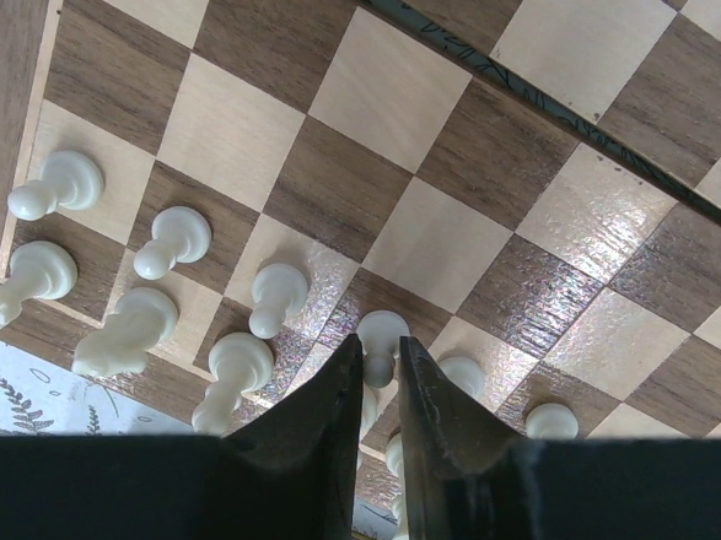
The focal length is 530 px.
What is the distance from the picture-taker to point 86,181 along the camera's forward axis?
0.468ft

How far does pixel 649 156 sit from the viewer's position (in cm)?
12.7

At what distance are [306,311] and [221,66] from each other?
70 millimetres

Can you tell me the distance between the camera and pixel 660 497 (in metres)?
0.03

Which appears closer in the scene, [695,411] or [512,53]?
[512,53]

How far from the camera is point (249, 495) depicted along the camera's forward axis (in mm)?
42

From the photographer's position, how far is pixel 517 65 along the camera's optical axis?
4.77 inches

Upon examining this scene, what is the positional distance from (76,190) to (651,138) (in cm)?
14.5

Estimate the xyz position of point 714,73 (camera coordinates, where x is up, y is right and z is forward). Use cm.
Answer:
(4.5, 8.1, 11.7)

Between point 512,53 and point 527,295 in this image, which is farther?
point 527,295

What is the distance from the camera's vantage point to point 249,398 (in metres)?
0.18

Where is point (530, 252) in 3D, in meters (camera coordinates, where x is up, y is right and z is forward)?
(0.005, 0.046, 0.141)

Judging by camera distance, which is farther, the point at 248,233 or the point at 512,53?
the point at 248,233

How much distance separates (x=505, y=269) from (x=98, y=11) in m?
0.12

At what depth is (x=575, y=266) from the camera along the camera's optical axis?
142 millimetres

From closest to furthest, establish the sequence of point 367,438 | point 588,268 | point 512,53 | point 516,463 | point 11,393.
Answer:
point 516,463 → point 512,53 → point 588,268 → point 367,438 → point 11,393

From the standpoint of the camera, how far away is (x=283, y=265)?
151mm

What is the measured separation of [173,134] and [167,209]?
2.1 centimetres

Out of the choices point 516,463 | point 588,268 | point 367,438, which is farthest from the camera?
point 367,438

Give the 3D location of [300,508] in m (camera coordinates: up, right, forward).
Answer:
(-0.023, -0.006, 0.050)

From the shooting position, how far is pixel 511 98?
125 millimetres

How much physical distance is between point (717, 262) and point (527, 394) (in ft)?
0.21

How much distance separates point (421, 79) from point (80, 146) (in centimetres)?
9.1
